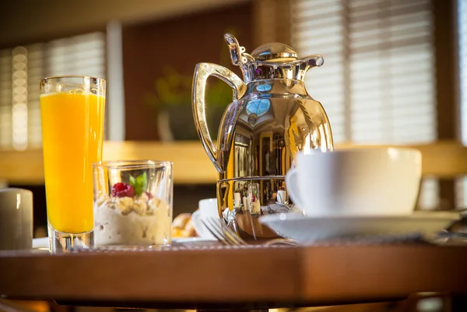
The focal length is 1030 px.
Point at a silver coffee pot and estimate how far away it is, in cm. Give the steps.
Pixel: (259, 132)
Edges: (247, 238), (270, 43)
Span in the image = √((270 − 247)² + (238 − 43)²) = 196 px
Actual span ≈ 20.4 cm
Distance from the camera = focal length × actual span ÷ span in the image = 1030 × 20.4 ÷ 196 = 107.2 cm
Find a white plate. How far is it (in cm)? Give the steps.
Pixel: (354, 225)
Edges: (262, 222), (457, 218)
Span in the image = √((457 − 262)² + (222 − 218)²) = 195 px
Actual span ≈ 14.7 cm
Distance from the camera = focal length × actual span ÷ span in the image = 1030 × 14.7 ÷ 195 = 77.6 cm
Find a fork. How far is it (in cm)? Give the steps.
Pixel: (233, 236)
Edges: (203, 224), (297, 245)
Span in the image = √((297 − 203)² + (245 − 224)²) = 96 px
Actual span ≈ 8.5 cm
Distance from the camera = focal length × actual span ÷ span in the image = 1030 × 8.5 ÷ 96 = 91.2 cm
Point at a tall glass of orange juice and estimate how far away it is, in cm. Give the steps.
Pixel: (71, 155)
Edges: (68, 250), (72, 76)
Span in the image = √((72 − 68)² + (250 − 76)²) = 174 px
Actual span ≈ 18.6 cm
Distance from the camera = focal length × actual span ÷ span in the image = 1030 × 18.6 ÷ 174 = 110.1 cm
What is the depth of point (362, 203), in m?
0.832
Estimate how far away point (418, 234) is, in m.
0.757
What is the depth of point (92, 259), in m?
0.721
